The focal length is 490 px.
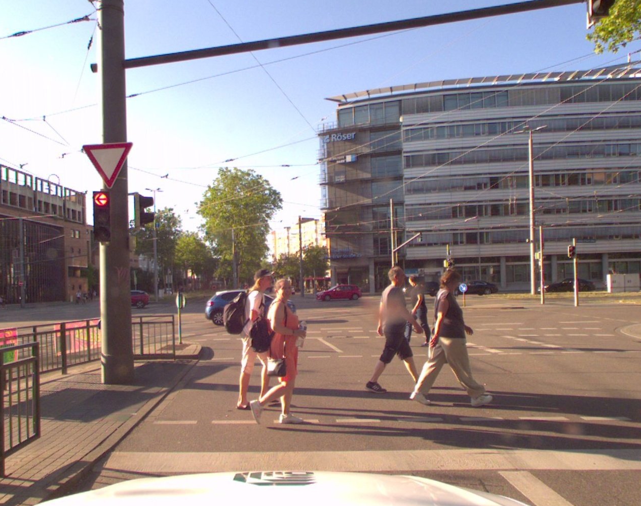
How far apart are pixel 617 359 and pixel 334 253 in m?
55.9

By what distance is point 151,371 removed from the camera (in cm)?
875

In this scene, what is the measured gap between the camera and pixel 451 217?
62.2 meters

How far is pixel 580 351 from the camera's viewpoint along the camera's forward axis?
1142 centimetres

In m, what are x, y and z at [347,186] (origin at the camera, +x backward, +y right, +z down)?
(-65.66, 3.05, -8.46)

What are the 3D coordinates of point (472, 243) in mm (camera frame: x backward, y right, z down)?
(-62103, 17791, -962)

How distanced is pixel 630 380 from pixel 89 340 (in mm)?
9506

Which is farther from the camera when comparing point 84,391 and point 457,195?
point 457,195

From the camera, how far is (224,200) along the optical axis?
218 feet

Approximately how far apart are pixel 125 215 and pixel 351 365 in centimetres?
497

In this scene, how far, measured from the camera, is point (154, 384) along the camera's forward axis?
7540mm

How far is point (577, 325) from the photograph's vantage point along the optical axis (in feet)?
58.4

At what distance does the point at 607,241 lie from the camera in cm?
6213

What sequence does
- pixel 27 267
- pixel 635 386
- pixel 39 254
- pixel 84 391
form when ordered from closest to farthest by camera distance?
pixel 84 391
pixel 635 386
pixel 27 267
pixel 39 254

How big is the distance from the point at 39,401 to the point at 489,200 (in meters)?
62.8

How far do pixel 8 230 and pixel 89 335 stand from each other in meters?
66.4

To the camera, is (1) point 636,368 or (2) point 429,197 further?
(2) point 429,197

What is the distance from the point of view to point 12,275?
5786 cm

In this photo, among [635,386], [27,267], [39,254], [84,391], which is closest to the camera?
[84,391]

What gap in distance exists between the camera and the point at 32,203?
72908mm

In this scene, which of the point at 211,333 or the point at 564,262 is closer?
the point at 211,333

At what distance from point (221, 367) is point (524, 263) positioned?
59.4 m

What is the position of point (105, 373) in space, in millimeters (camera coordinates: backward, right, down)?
(-8429, -3947, 2150)
